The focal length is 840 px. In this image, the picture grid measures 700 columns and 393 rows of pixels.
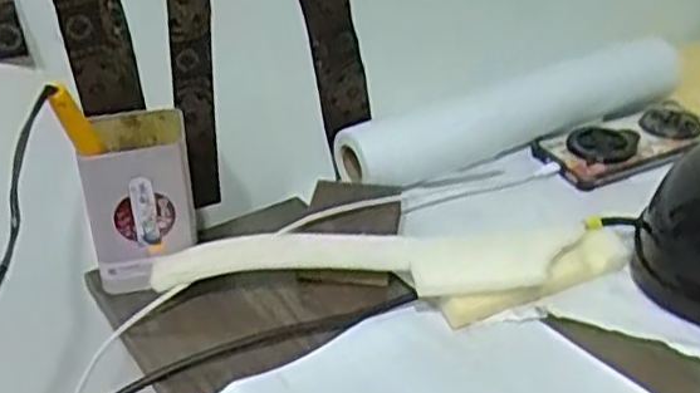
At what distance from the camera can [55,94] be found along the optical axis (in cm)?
51.3

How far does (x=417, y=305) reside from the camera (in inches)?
22.18

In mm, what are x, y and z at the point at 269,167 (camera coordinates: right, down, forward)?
(-93, -34, 978)

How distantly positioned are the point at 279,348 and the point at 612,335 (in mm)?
218

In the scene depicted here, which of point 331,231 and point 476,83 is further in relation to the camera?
point 476,83

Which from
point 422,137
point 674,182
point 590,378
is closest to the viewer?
point 590,378

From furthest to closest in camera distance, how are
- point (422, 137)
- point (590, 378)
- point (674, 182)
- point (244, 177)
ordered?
point (244, 177)
point (422, 137)
point (674, 182)
point (590, 378)

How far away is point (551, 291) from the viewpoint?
0.582 metres

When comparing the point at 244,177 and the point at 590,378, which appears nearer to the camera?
the point at 590,378

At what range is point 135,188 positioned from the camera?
0.566 metres

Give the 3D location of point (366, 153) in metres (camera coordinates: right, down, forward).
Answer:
(0.013, -0.035, 0.690)

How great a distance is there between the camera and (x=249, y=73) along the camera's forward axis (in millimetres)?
762

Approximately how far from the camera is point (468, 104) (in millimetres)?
737

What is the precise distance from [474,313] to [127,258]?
0.244 meters

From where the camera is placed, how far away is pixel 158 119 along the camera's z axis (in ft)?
1.942

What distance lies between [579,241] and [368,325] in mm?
168

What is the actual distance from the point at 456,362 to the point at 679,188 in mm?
200

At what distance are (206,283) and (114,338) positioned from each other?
7.3cm

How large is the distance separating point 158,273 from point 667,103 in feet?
1.628

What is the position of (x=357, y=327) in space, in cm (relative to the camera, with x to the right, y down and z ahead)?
(0.5, 8.7, 56.3)

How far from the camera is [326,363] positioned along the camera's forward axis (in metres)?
0.542

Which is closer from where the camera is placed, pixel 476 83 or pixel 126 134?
pixel 126 134

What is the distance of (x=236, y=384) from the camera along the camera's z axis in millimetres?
520
